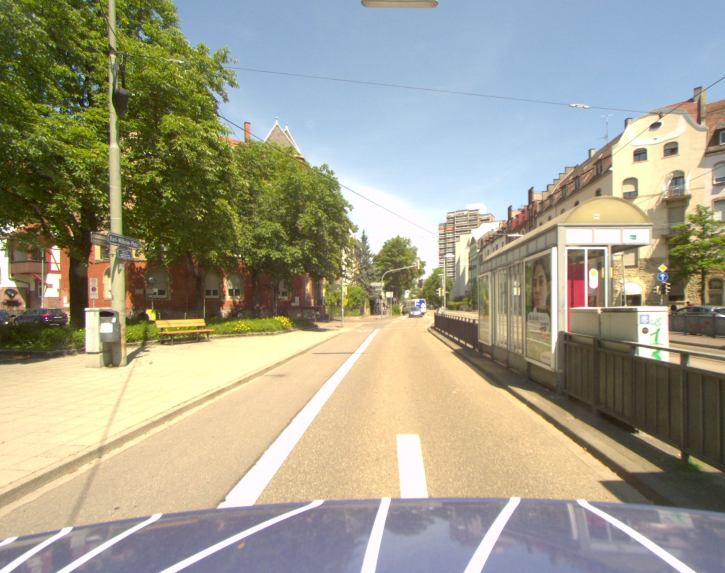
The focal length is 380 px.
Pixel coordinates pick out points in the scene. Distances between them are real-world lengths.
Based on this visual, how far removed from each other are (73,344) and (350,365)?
26.0 ft

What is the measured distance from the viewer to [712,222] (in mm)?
30189

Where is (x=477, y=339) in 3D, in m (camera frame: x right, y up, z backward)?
(3.38, -1.54, -10.76)

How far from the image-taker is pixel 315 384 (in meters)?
8.18

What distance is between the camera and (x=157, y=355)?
39.0 feet

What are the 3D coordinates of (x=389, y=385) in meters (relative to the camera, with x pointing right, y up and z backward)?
(0.60, -2.04, -7.69)

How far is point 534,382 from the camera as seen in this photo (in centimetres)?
631

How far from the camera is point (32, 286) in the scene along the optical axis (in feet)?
148

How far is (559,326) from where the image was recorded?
537 cm

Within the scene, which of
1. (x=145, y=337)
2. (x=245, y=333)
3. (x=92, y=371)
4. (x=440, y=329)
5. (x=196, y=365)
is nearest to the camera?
(x=92, y=371)

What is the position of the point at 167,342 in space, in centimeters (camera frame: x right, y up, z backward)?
(-684, -201, -1398)

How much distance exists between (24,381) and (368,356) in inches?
325

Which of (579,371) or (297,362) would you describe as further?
(297,362)

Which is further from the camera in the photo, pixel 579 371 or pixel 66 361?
pixel 66 361

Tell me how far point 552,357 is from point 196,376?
24.2 feet

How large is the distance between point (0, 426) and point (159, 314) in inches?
1192

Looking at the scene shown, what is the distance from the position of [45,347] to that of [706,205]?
4666cm

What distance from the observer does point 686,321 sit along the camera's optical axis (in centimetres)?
1493

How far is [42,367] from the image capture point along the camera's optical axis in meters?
9.61

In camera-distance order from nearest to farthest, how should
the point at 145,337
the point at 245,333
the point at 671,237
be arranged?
the point at 145,337 < the point at 245,333 < the point at 671,237

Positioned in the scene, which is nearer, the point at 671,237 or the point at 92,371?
the point at 92,371

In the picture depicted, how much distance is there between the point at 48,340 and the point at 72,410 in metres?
7.06

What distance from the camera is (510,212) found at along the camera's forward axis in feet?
239
